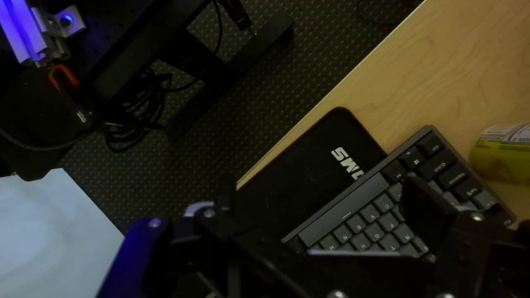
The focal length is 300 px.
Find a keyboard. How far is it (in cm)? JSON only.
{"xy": [359, 224], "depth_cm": 33.9}
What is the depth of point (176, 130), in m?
1.161
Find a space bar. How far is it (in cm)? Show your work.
Location: (374, 186)
Opposite edges: (303, 240), (384, 179)
Span in the image = √((384 - 303)² + (240 - 179)²) = 101 px
Physical span ≈ 11.5 cm
Distance = focal length · physical span / span in the image = 300 · 11.5 / 101 = 34.2 cm
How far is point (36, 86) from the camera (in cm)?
44.5
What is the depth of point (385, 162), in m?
0.344
